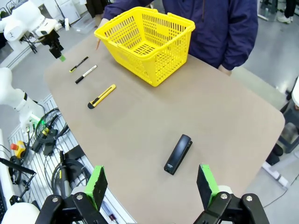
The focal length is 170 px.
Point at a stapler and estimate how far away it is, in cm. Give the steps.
Location: (178, 154)
Opposite edges: (167, 172), (188, 136)
Apparent span = √((188 − 167)² + (172 − 136)²) = 42 px
True span ≈ 11.7 cm
Distance = focal length × true span / apparent span = 170 × 11.7 / 42 = 47.4 cm
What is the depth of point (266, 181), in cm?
112.5
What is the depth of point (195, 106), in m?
0.58
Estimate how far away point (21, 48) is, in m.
2.99
